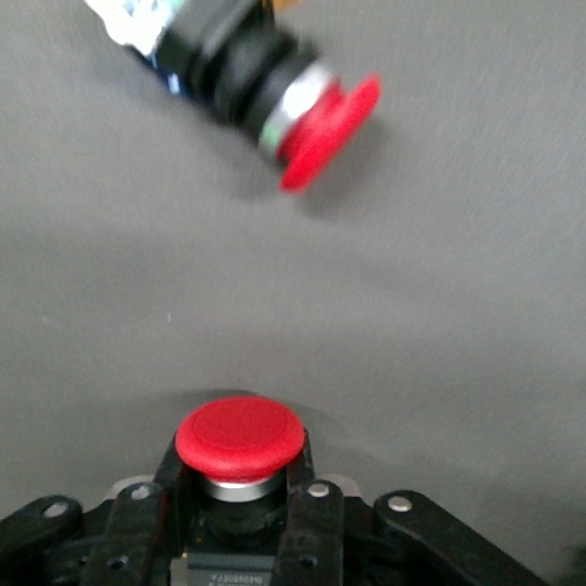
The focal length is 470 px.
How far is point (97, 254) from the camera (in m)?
0.16
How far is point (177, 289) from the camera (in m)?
0.16
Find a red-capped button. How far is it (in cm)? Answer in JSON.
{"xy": [235, 438], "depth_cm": 13.2}
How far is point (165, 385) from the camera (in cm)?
17.1
